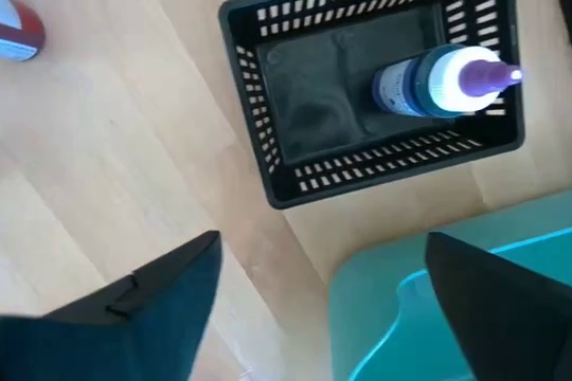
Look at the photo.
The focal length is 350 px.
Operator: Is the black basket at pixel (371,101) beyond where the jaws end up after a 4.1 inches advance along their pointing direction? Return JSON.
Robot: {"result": true}
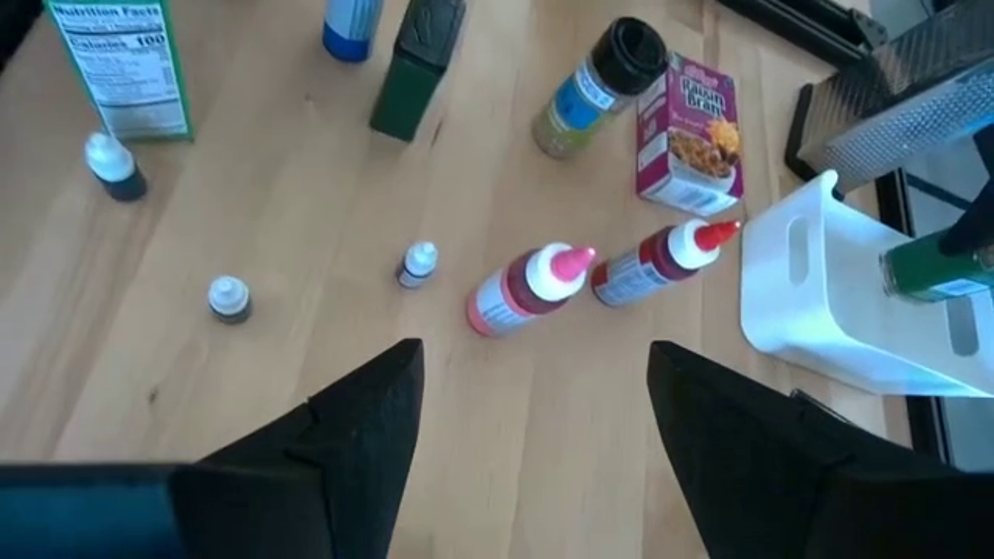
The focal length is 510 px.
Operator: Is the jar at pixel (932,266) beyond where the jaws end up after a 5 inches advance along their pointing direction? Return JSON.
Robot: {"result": true}
